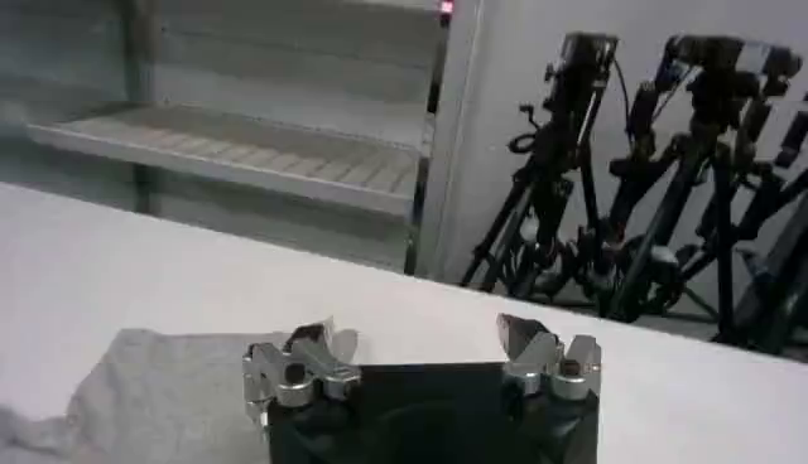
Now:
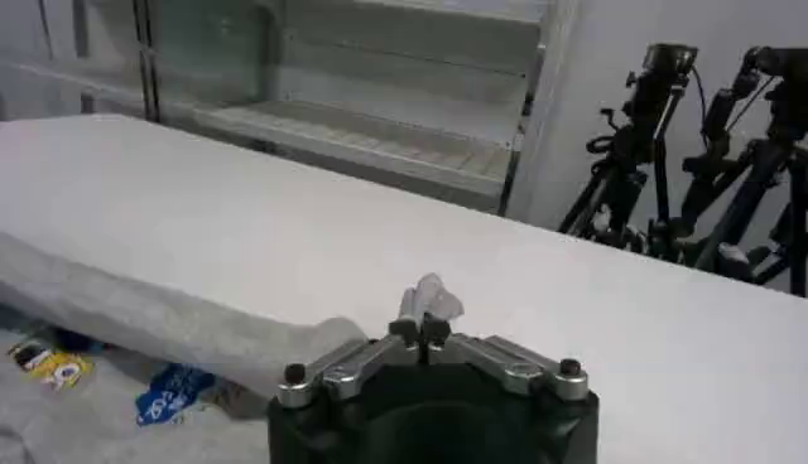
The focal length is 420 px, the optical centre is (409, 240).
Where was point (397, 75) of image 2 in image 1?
[292, 72]
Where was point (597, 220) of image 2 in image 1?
[525, 228]
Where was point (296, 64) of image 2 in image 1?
[172, 62]
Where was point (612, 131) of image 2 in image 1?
[534, 130]
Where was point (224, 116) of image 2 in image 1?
[70, 133]
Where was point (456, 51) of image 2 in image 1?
[357, 42]
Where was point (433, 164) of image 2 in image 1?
[334, 180]
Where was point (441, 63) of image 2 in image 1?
[341, 57]
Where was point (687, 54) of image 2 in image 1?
[608, 45]
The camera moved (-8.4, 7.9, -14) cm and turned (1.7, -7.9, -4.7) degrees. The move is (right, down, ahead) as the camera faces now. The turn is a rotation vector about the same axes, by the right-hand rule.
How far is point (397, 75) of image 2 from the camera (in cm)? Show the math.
In image 1: (292, 72)
Lens distortion: small
With the camera's turn undone = (292, 72) rotated by (-1.7, 7.9, 4.7) degrees = (366, 84)
Shift in x = 366 - 397 = -31 px
Pixels from centre = 366 - 409 = -43 px
Depth = (focal length · move right - pixels from centre · move ahead) / shift = (420 · (-8.4) - (-43) · (-14)) / (-31) = (-3528 - 602) / (-31) = -4130 / (-31) = 133.2 cm
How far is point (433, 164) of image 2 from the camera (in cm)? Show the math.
In image 1: (334, 180)
Lens distortion: small
With the camera's turn undone = (334, 180) rotated by (-1.7, 7.9, 4.7) degrees = (397, 190)
Shift in x = 397 - 433 = -36 px
Pixels from centre = 397 - 409 = -12 px
Depth = (focal length · move right - pixels from centre · move ahead) / shift = (420 · (-8.4) - (-12) · (-14)) / (-36) = (-3528 - 168) / (-36) = -3696 / (-36) = 102.7 cm
